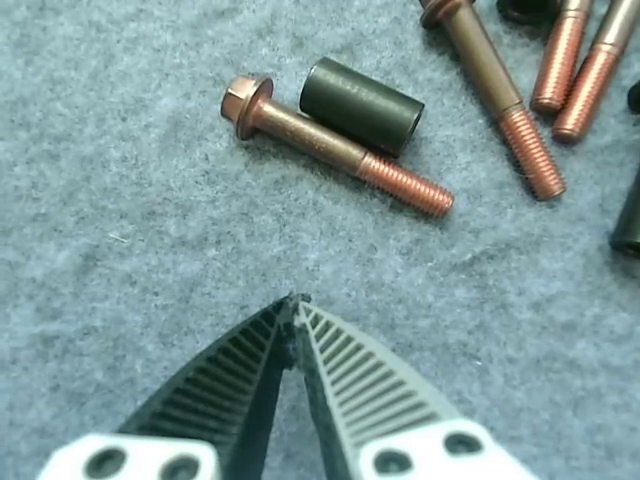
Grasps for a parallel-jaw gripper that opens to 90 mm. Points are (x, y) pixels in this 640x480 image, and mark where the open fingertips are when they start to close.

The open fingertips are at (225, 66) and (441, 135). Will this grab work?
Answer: Yes

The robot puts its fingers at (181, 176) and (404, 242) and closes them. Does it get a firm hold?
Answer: No

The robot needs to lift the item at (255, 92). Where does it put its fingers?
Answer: [[297, 189], [373, 52]]

